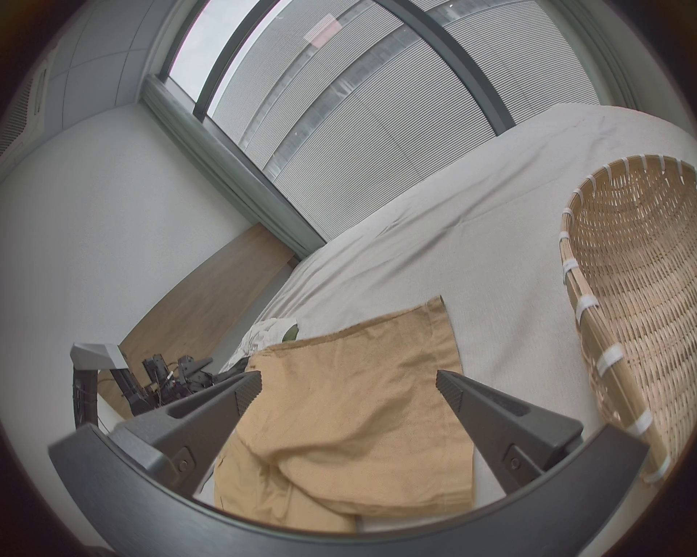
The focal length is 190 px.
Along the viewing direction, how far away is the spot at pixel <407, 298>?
11.7 in.

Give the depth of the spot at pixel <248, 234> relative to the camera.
50.0 in.

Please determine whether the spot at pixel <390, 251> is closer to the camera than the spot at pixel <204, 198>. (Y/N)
Y.

